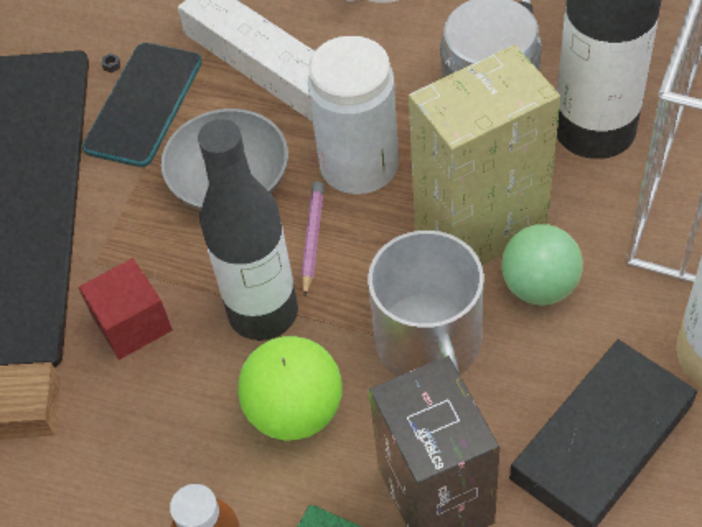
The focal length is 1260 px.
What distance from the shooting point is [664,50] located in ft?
3.939

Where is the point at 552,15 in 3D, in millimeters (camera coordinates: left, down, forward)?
(-198, -243, 1235)

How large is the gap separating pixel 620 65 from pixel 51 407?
53.9 centimetres

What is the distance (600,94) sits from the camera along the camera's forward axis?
106.2cm

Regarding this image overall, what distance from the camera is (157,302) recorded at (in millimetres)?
1023

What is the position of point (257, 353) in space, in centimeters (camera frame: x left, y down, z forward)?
(7.1, 6.9, 97.0)

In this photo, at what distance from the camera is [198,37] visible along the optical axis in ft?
4.051

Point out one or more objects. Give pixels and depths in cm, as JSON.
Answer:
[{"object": "bottle", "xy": [244, 237], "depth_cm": 93.4}, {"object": "block", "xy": [7, 402], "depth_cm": 100.5}, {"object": "pencil", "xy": [312, 234], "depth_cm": 109.6}, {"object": "phone", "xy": [142, 104], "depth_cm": 119.6}]

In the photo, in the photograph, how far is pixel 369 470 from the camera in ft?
3.218

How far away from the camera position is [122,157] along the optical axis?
3.812 ft

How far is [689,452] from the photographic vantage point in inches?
38.16

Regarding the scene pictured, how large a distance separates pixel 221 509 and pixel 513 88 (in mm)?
379

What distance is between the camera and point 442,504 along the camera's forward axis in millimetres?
874
